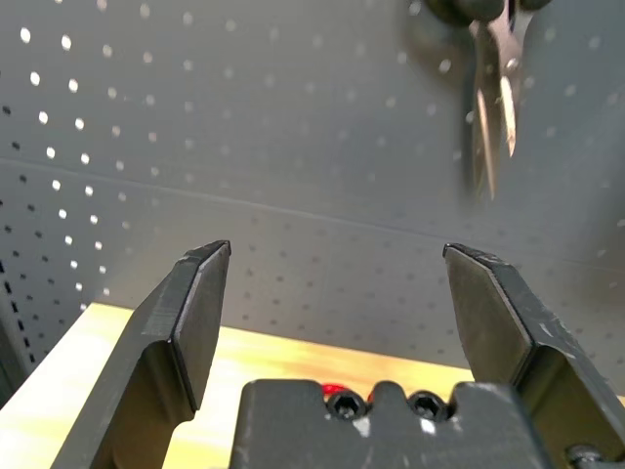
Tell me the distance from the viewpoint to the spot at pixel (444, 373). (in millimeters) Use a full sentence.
The spot at pixel (444, 373) appears at a camera distance of 318mm.
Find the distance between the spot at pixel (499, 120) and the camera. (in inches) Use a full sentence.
The camera sees the spot at pixel (499, 120) at a depth of 8.2in.
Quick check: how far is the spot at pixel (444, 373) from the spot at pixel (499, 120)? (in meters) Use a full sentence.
The spot at pixel (444, 373) and the spot at pixel (499, 120) sit about 0.208m from each other.
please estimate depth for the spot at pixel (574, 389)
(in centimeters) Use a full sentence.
The range from the camera to the spot at pixel (574, 389) is 6.8cm.
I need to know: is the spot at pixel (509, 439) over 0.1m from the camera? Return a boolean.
false
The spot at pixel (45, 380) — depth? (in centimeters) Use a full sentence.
The z-distance from the camera to the spot at pixel (45, 380) is 26.4cm.
